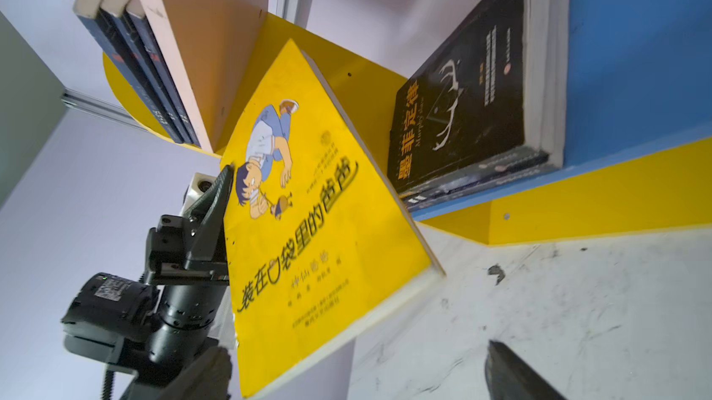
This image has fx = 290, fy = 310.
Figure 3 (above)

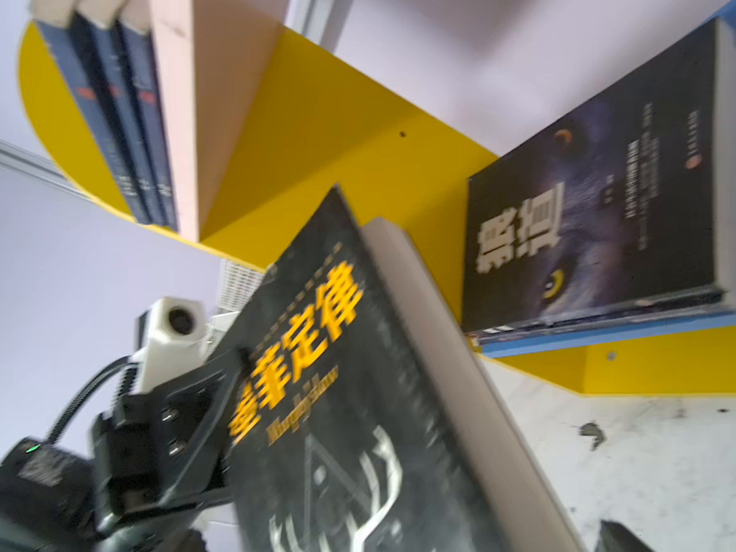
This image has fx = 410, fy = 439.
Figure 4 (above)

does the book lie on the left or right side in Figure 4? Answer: Right
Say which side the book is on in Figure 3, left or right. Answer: Right
